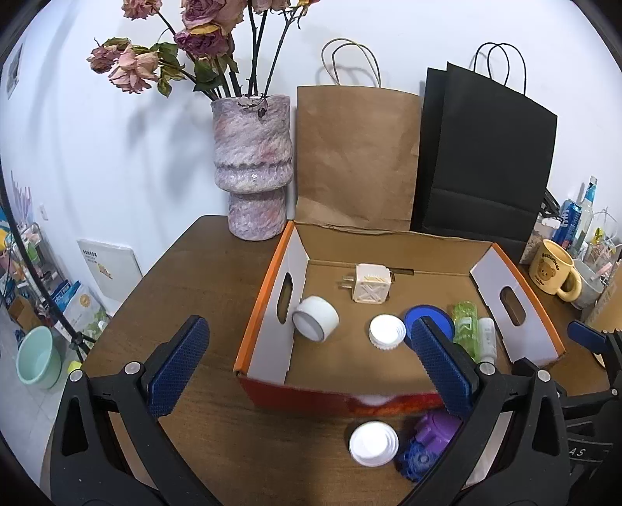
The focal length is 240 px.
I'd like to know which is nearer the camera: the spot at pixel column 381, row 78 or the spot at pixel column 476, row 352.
the spot at pixel column 476, row 352
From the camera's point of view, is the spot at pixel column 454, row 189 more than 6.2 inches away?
yep
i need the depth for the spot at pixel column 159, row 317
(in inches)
9.9 inches
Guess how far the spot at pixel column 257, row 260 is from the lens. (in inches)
14.3 inches
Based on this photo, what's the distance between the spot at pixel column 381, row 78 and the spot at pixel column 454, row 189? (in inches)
8.9 inches
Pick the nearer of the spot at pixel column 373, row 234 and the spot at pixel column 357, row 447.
the spot at pixel column 357, row 447
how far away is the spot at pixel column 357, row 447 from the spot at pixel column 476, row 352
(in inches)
6.2 inches
